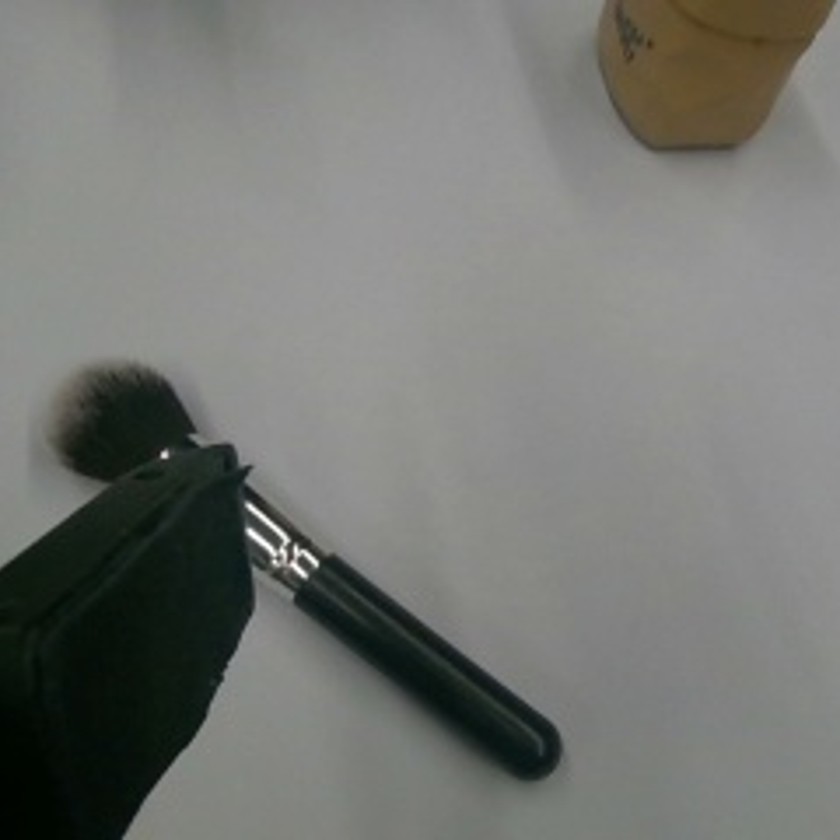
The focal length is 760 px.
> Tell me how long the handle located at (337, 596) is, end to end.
3.0 inches
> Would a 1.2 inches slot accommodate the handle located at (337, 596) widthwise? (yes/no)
yes
